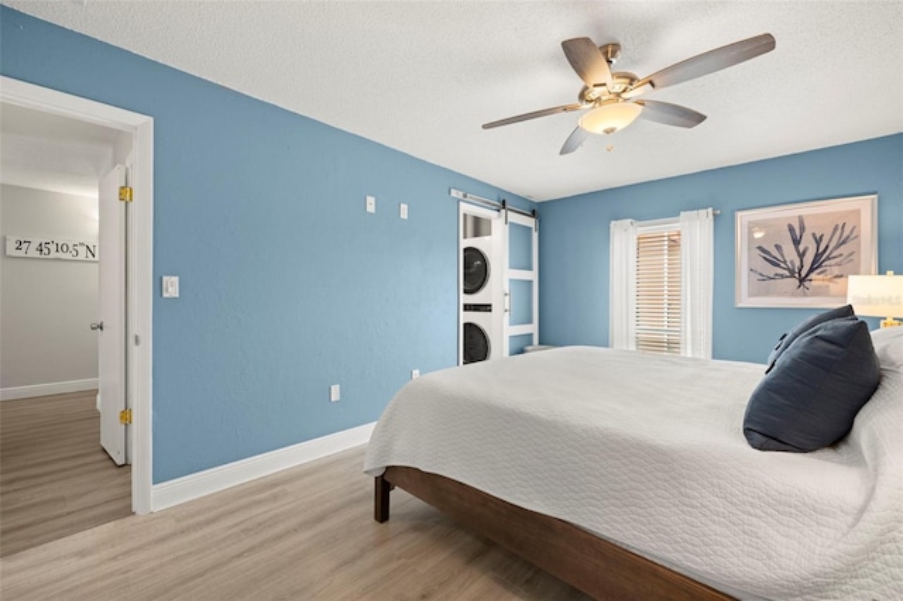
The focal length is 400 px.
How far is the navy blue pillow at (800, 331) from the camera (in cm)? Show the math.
Endpoints: (766, 363), (853, 308)
Actual size ~ 43.7 cm
Apparent size = sqrt((853 - 766)**2 + (363 - 308)**2) = 103 px
Depth = focal length * actual size / apparent size = 400 * 43.7 / 103 = 169.7 cm
